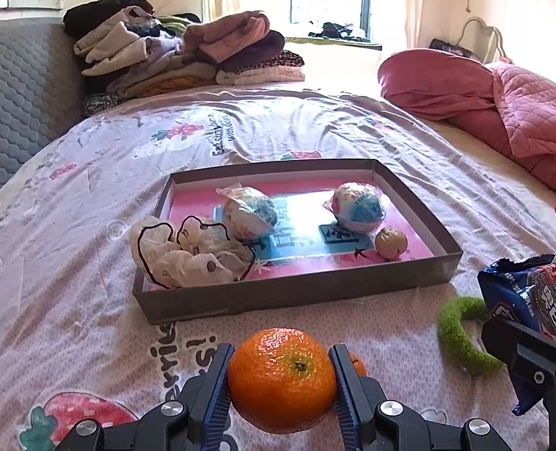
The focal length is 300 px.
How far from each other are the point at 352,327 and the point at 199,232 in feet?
0.519

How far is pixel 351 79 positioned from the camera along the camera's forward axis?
1.263 metres

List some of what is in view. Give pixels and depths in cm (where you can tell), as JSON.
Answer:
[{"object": "green fuzzy ring", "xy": [463, 338]}, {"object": "shallow grey box", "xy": [434, 269], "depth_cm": 24.7}]

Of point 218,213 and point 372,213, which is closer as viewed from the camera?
point 372,213

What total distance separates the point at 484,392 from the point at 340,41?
121.52 inches

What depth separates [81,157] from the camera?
542 millimetres

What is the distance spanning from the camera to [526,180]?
1.721ft

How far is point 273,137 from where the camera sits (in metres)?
0.568

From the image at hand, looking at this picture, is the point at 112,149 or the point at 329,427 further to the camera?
the point at 112,149

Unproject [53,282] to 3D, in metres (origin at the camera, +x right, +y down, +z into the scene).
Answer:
(-0.248, 0.050, 0.254)

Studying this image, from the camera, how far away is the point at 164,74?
1.101 m

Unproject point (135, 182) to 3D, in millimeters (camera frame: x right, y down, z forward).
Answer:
(-225, -75, 430)

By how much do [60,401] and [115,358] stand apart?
63 millimetres

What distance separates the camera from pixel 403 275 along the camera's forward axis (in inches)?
9.60

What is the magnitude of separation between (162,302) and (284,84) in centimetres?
113.7

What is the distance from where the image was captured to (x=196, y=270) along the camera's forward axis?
8.75 inches

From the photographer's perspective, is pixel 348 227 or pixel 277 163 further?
pixel 277 163

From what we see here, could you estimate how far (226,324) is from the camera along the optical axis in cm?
22.5
